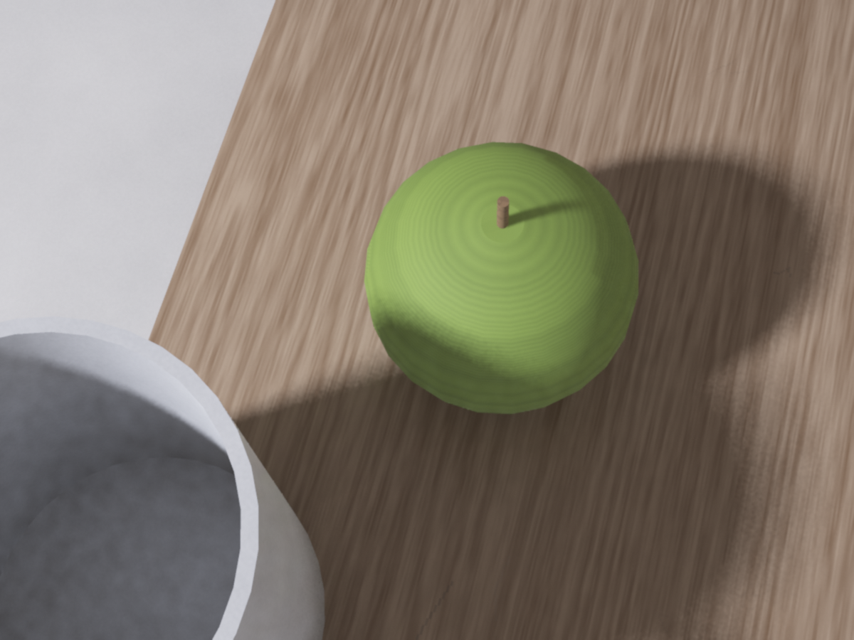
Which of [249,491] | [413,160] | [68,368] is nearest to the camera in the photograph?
[249,491]

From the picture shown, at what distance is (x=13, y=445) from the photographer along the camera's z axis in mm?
263

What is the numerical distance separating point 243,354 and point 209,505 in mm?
41

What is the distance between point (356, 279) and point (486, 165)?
0.065 metres

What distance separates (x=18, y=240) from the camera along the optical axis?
0.330m

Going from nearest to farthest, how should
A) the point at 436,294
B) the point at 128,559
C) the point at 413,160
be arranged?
the point at 436,294, the point at 128,559, the point at 413,160

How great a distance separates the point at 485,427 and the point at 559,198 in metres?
0.068

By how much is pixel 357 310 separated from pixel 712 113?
11.1cm

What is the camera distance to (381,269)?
0.888ft

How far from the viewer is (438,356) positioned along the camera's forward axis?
0.869ft

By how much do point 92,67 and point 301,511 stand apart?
14.5 cm

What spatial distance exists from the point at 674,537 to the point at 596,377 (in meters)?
0.044

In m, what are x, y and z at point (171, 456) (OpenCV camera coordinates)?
(-0.063, 0.034, 0.300)

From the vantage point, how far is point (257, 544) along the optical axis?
0.204 m

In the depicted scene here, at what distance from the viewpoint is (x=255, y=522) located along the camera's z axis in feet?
0.674

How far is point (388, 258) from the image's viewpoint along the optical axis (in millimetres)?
269

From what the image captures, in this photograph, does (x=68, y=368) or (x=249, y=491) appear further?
(x=68, y=368)

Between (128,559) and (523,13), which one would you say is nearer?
(128,559)

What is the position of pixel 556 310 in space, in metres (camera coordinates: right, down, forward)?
(0.027, -0.002, 0.258)

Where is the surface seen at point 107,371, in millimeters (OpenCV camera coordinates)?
(-62, 10, 239)

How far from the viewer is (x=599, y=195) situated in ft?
0.891

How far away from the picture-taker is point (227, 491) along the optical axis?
297 mm

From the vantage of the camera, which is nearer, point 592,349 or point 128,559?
point 592,349
